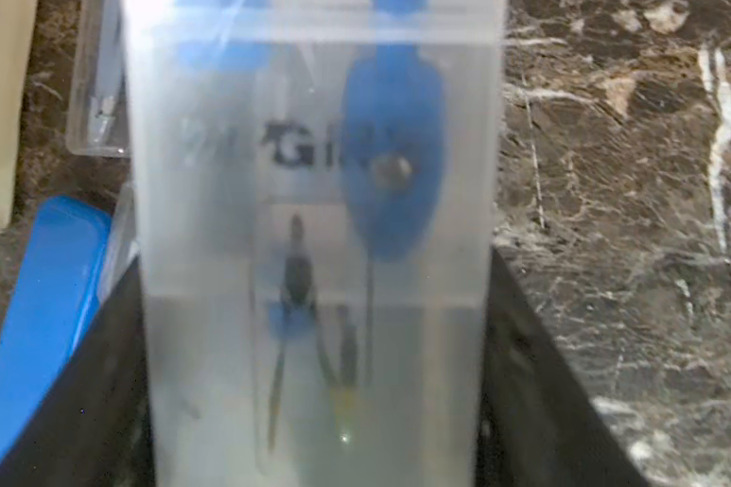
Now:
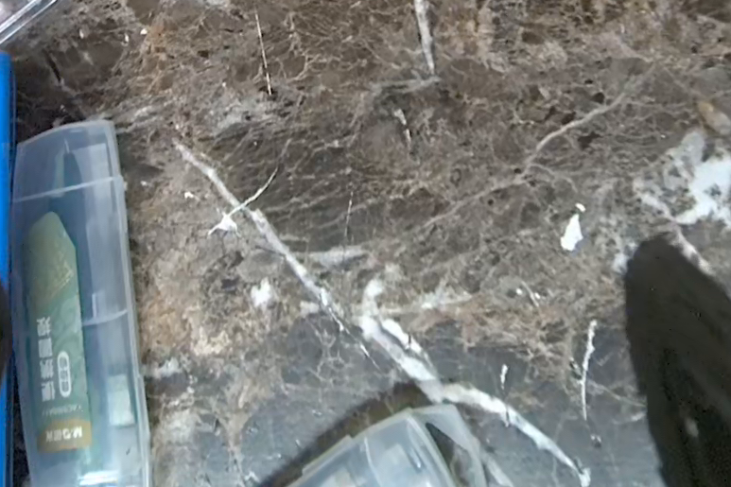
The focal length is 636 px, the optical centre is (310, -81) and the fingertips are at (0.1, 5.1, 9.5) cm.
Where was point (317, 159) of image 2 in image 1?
[587, 305]
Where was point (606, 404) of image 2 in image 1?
out of view
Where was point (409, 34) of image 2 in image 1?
[699, 206]
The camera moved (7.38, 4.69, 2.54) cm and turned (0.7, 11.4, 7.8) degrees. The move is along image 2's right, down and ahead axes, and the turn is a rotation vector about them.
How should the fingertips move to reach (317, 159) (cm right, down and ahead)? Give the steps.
Match in image 1: (587, 305)
Lens distortion: small
Without the rotation = (587, 305) rotated by (-0.7, -11.4, -7.8) degrees = (494, 258)
Disparity in x = 494 - 317 = 177 px
Pixels from centre = 494 - 310 = 184 px
Depth = (focal length × move right - pixels from centre × move ahead) / disparity = (636 × 7.38 - 184 × 2.54) / 177 = (4693.68 - 467.36) / 177 = 4226.32 / 177 = 23.9 cm
Right of the camera ≈ 0.2 cm
Down from the camera ≈ 8.4 cm
From the fingertips = (right, down, depth) - fingertips = (0.2, 8.4, 23.9) - (0.1, 5.1, 9.5) = (0.1, 3.3, 14.4) cm
If I closed now, would that point be between the fingertips? no
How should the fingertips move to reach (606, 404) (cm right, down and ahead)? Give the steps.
Match in image 1: out of view, so can't triangulate
Depth by eye ≈ 20.3 cm
Right of the camera ≈ 9.5 cm
Down from the camera ≈ 14.5 cm
From the fingertips = (right, down, depth) - fingertips = (9.5, 14.5, 20.3) - (0.1, 5.1, 9.5) = (9.4, 9.4, 10.8) cm
If I closed now, would that point be between the fingertips? no
